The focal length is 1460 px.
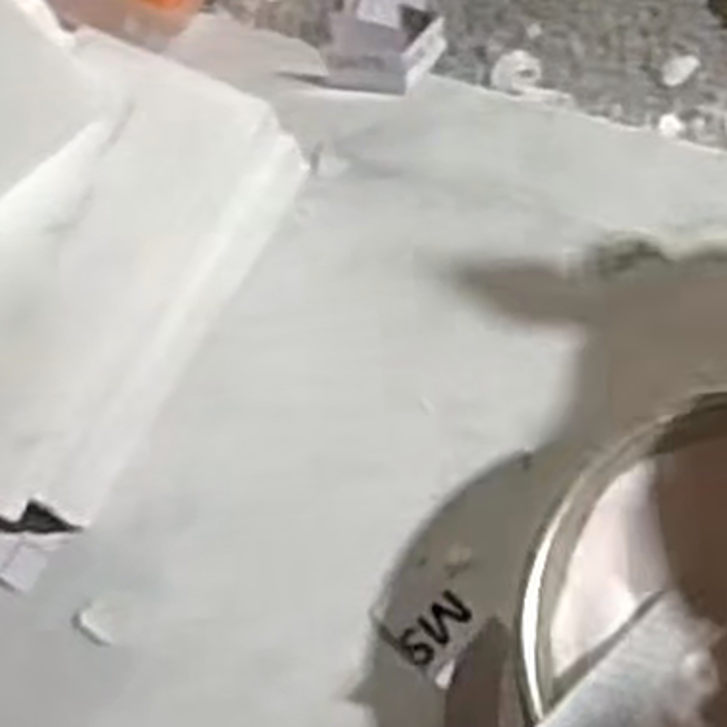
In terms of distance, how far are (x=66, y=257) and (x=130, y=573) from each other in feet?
0.359

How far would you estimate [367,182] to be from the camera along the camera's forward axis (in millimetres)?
532

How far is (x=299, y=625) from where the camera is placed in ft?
1.605

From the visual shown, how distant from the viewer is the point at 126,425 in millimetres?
498

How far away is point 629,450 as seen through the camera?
1.475ft

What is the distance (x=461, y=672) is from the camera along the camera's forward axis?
477mm

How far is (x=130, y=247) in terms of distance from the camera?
1.570ft

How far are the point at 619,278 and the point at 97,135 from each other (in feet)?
0.604

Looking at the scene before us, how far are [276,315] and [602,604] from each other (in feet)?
0.499

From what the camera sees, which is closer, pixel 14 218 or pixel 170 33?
pixel 14 218

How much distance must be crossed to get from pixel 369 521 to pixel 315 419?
0.040m

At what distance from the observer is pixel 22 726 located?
500 millimetres

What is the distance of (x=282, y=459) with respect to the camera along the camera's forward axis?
503mm

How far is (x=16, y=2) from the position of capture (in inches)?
18.64

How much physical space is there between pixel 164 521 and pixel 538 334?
142 millimetres

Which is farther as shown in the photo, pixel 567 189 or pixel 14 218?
pixel 567 189

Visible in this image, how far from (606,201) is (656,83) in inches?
2.23

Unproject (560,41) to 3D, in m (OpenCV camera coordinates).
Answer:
(0.075, -0.124, 0.553)

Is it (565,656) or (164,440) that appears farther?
(164,440)

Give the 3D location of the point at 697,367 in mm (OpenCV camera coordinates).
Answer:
(115, 1, 497)

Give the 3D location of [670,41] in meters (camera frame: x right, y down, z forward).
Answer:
(0.118, -0.124, 0.549)
